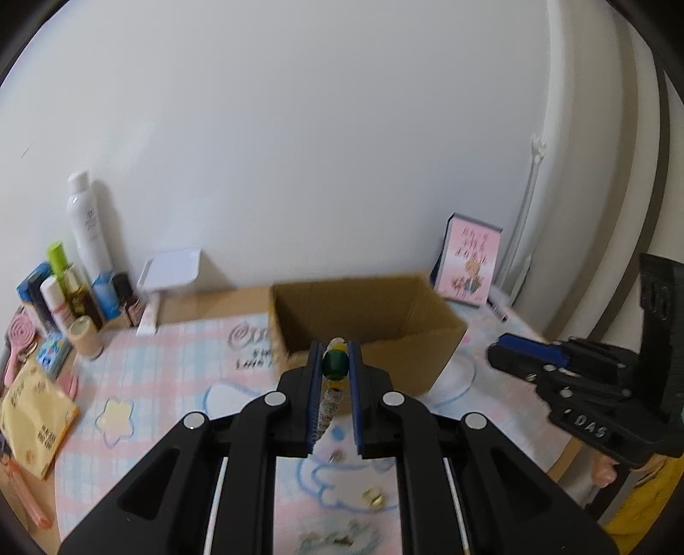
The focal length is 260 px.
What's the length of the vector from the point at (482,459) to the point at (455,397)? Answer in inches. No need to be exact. approximately 11 in
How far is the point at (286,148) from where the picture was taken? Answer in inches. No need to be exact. approximately 14 in
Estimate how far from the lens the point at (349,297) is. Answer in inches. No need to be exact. approximately 11 in
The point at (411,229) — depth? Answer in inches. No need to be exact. approximately 20 in
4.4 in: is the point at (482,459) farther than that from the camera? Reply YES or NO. NO
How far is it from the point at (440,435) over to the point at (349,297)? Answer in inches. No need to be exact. approximately 9 in
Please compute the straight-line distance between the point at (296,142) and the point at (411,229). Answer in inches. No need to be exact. approximately 11 in
